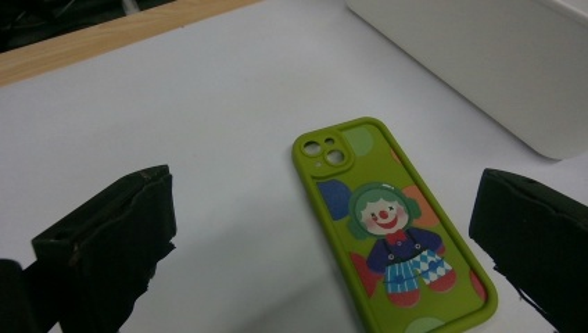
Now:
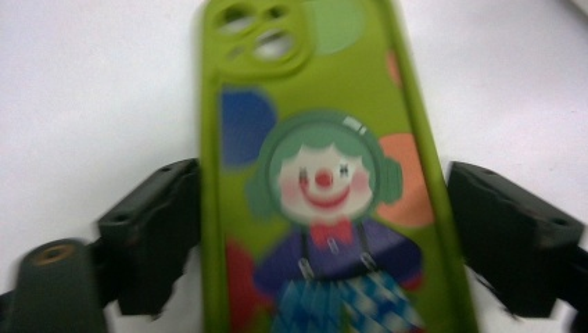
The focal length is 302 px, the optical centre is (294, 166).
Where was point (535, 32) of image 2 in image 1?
[472, 137]
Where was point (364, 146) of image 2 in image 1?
[395, 195]
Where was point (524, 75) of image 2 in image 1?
[470, 158]
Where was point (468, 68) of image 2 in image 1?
[442, 155]
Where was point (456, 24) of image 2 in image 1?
[433, 134]
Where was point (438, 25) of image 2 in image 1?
[424, 135]
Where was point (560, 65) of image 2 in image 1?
[487, 153]
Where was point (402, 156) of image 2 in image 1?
[416, 197]
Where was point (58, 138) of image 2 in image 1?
[240, 196]
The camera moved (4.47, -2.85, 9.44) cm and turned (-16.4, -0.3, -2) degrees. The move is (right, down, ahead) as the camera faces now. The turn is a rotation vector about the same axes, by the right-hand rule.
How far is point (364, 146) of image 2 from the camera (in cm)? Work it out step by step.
Same point in image 1: (395, 195)
Lens distortion: small
Corrected for the turn = (395, 195) rotated by (16.4, 0.3, 2) degrees = (398, 111)
Disparity in y = 111 - 146 = -35 px
Pixels from centre = 111 - 166 = -55 px
Depth = (focal length · move down - pixels from centre · move ahead) / disparity = (302 · (-2.85) - (-55) · 9.44) / (-35) = (-860.7 - (-519.2)) / (-35) = -341.5 / (-35) = 9.8 cm
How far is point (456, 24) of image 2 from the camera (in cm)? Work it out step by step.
Same point in image 1: (433, 134)
Lens distortion: small
Corrected for the turn = (433, 134) rotated by (16.4, 0.3, 2) degrees = (448, 47)
Disparity in y = 47 - 24 = 23 px
Pixels from centre = 47 - 166 = -119 px
Depth = (focal length · move down - pixels from centre · move ahead) / disparity = (302 · (-2.85) - (-119) · 9.44) / 23 = (-860.7 - (-1123.36)) / 23 = 262.66 / 23 = 11.4 cm
